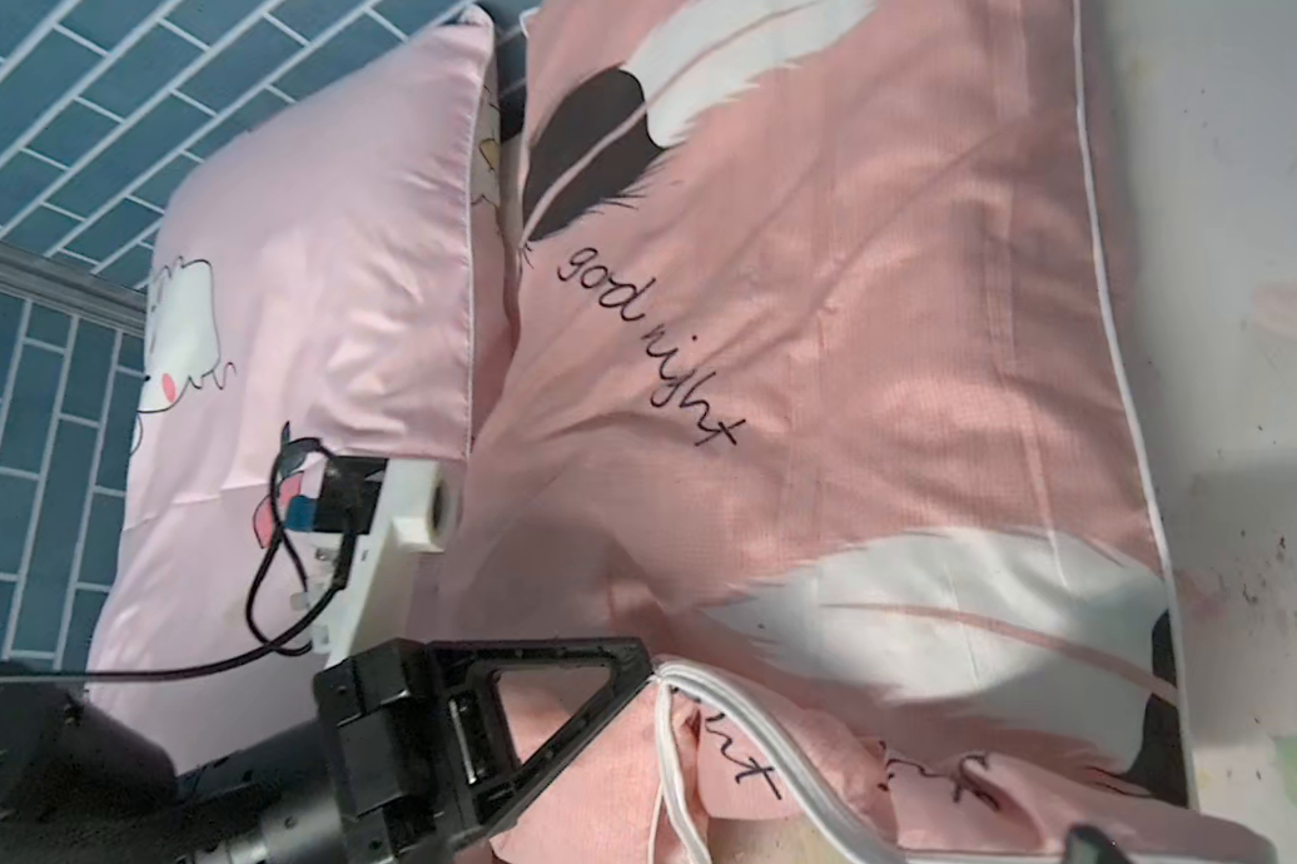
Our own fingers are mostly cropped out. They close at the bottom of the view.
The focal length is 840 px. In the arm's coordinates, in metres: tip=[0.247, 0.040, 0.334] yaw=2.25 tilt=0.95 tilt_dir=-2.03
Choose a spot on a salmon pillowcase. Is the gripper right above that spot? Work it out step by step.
Salmon pillowcase: pixel (804, 470)
Spot straight below the gripper: (1090, 773)
Gap right in the image ≈ -0.097 m
Gap up in the image ≈ 0.108 m
Image right, in the arm's axes = (cos(yaw), sin(yaw)) = (cos(2.25), sin(2.25)) = (-0.628, 0.778)
Image up, in the arm's axes = (-sin(yaw), cos(yaw)) = (-0.778, -0.628)
Move = gap right · image right + gap up · image up = -0.097 · (-0.628, 0.778) + 0.108 · (-0.778, -0.628) = (-0.023, -0.143) m
Target = tip + move = (0.247, 0.040) + (-0.023, -0.143) = (0.224, -0.103) m
Length of the move = √((-0.023)² + (-0.143)²) = 0.145 m
Lined up (within 0.02 m)? 0.145 ≥ 0.02, so no
